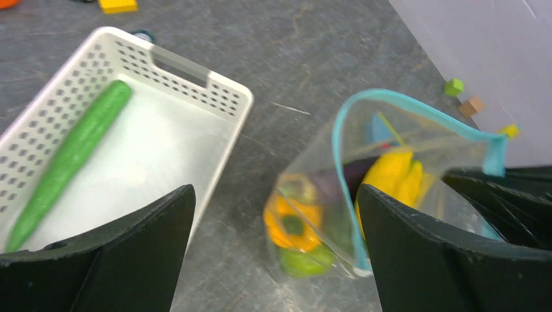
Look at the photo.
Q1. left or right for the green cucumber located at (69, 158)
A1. left

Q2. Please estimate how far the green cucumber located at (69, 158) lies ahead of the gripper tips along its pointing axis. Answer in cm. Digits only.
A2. 13.3

